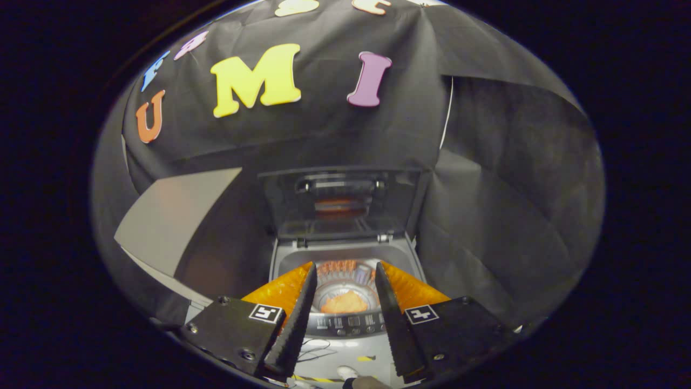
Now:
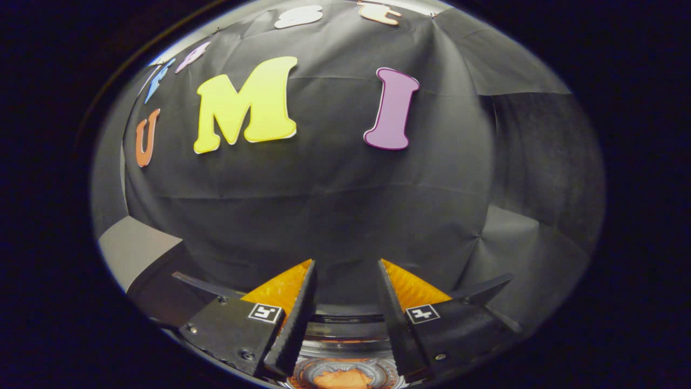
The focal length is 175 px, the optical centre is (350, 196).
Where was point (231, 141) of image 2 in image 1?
[249, 105]
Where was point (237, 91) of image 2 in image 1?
[251, 69]
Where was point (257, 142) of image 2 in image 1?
[271, 105]
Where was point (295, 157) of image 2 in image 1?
[299, 113]
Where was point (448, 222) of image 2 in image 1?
[408, 157]
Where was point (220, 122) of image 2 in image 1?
[238, 92]
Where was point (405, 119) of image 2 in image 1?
[378, 86]
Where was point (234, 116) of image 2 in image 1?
[250, 87]
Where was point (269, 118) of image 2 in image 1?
[280, 87]
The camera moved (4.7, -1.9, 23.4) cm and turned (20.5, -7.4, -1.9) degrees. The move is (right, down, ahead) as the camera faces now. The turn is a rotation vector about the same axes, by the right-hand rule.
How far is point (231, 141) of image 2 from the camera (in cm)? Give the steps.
Match in image 1: (249, 105)
Lens distortion: too large to triangulate
Depth ≈ 40.1 cm
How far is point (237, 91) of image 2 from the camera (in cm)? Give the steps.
Match in image 1: (251, 69)
Lens distortion: too large to triangulate
Depth ≈ 34.0 cm
